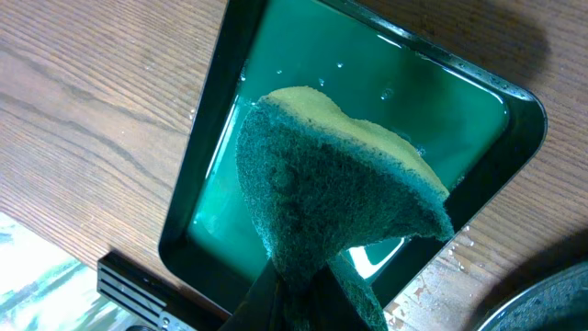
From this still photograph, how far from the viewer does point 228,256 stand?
0.303 m

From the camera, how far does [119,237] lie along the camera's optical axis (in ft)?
1.185

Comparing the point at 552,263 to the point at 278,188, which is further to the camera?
the point at 552,263

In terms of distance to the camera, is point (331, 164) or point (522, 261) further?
point (522, 261)

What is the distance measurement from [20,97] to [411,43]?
0.402m

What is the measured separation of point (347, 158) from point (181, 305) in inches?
13.97

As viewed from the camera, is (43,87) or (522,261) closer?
(522,261)

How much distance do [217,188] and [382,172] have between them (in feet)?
0.732

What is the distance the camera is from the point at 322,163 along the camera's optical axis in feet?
0.245

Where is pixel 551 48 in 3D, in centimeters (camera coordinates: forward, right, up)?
(16.8, 14.5, 6.7)

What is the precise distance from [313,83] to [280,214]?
15.5 centimetres

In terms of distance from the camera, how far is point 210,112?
0.735 ft

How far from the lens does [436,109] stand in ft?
0.640

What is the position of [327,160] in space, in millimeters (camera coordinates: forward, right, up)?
(75, 8, 1)

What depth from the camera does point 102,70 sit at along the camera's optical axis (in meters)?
0.277

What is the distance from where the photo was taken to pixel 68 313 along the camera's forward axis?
0.845 metres

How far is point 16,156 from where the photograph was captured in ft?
1.212
